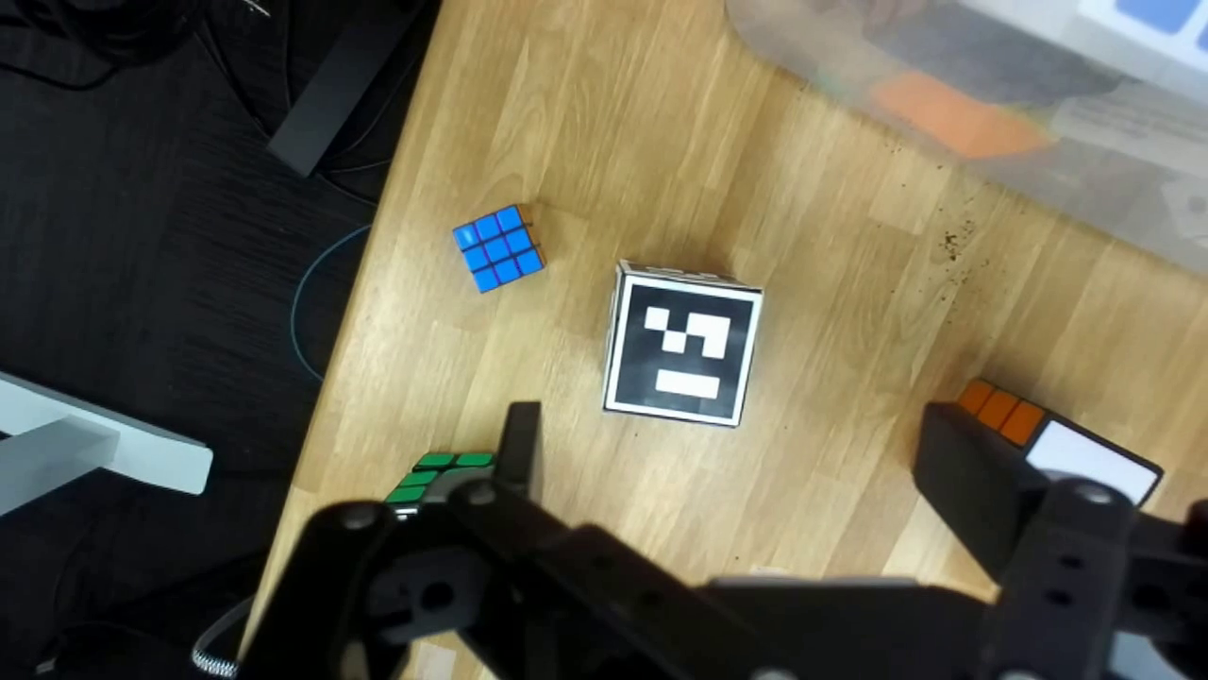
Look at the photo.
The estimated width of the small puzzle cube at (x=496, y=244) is 0.03 m.
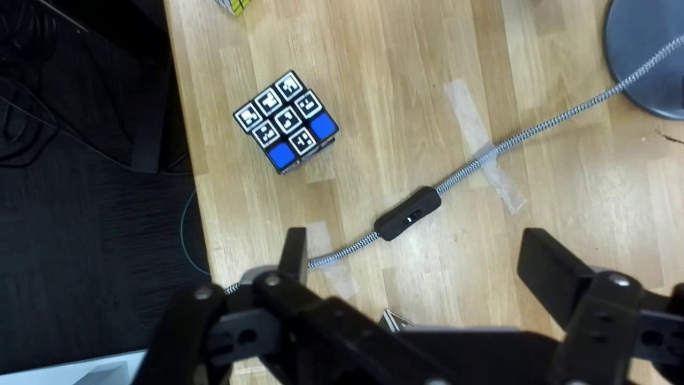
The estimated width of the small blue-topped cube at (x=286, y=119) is 0.05 m.
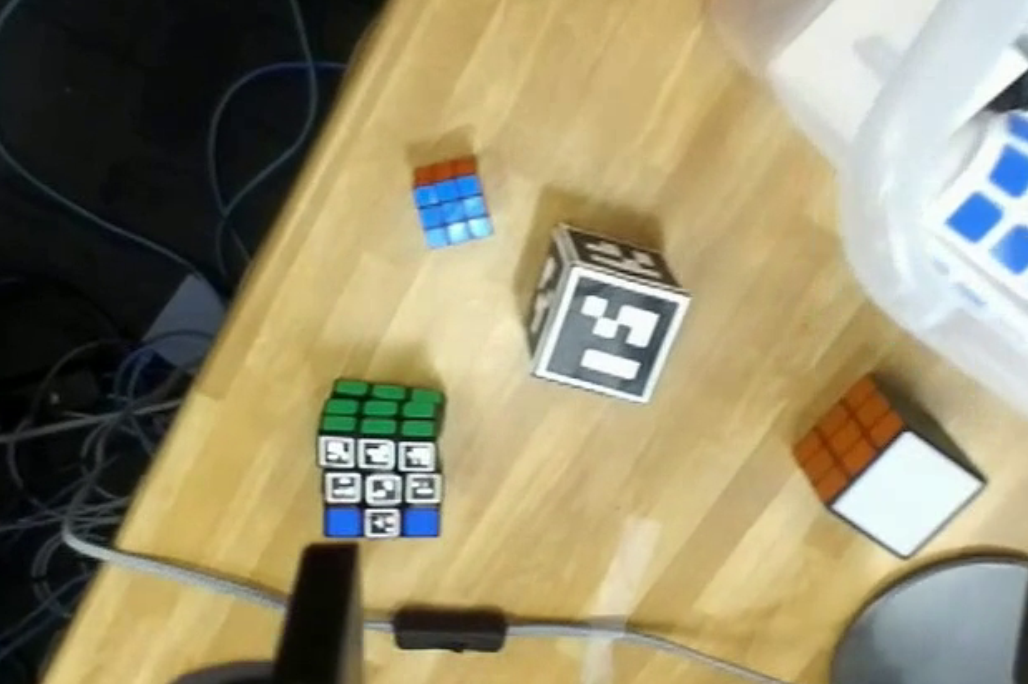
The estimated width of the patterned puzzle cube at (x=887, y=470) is 0.08 m.
